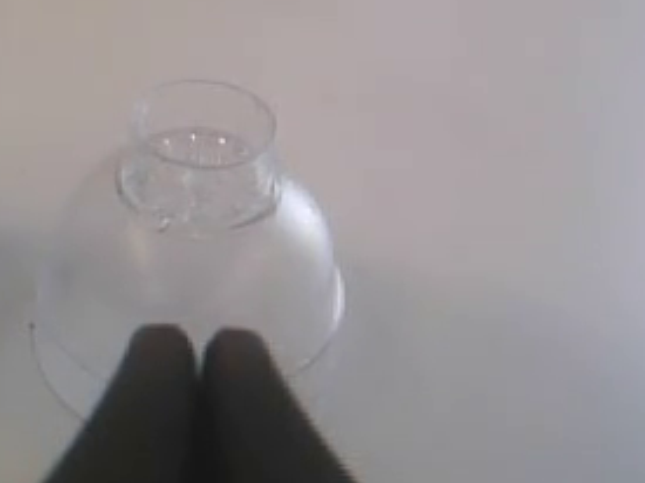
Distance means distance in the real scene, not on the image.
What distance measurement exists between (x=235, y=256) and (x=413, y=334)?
5.9 cm

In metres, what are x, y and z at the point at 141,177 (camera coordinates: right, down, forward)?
(-0.061, -0.022, 0.387)

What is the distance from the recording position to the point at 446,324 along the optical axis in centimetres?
35.2

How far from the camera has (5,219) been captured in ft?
1.196

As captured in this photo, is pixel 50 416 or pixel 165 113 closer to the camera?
pixel 50 416

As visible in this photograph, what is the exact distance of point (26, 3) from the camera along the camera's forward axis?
1.533 feet

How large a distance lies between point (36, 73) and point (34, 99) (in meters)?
0.017

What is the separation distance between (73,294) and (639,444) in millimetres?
161

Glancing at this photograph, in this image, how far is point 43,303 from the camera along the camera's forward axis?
1.108ft

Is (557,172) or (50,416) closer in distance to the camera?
(50,416)

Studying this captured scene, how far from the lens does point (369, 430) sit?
0.318m

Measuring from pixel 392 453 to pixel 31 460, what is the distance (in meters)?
0.094

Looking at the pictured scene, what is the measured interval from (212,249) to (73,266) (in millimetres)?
44

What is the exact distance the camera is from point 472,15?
494 millimetres

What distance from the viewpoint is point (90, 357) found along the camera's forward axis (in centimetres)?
32.3

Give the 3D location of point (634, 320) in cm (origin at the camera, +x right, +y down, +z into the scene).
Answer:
(9.2, 2.2, 36.3)

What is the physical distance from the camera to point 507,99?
1.470ft

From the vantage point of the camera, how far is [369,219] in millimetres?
385

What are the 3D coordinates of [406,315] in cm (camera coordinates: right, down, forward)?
(2.5, 2.2, 35.3)

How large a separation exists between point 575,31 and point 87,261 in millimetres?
244

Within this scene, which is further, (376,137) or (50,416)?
(376,137)
